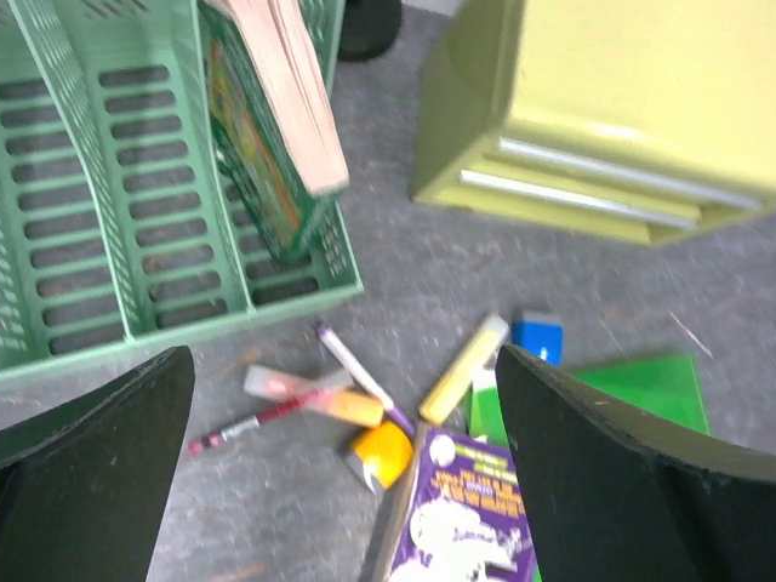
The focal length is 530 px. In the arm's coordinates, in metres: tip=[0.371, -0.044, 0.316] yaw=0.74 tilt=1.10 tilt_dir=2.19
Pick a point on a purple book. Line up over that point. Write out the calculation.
Purple book: at (458, 540)
Going straight down, the gripper lands at: (265, 385)
Offset right in the picture ≈ 0.160 m
Offset up in the picture ≈ -0.127 m
Picture right, in the arm's axes = (cos(yaw), sin(yaw)) = (cos(0.74), sin(0.74)) = (0.738, 0.674)
Picture up, in the arm's axes = (-sin(yaw), cos(yaw)) = (-0.674, 0.738)
Move = offset right * picture right + offset up * picture up = 0.160 * (0.738, 0.674) + (-0.127) * (-0.674, 0.738) = (0.204, 0.014) m
Target = tip + move = (0.371, -0.044) + (0.204, 0.014) = (0.575, -0.030) m
Distance to move = sqrt(0.204^2 + 0.014^2) = 0.204 m
Lined up to begin with (within 0.02 m)? 0.204 >= 0.02, so no
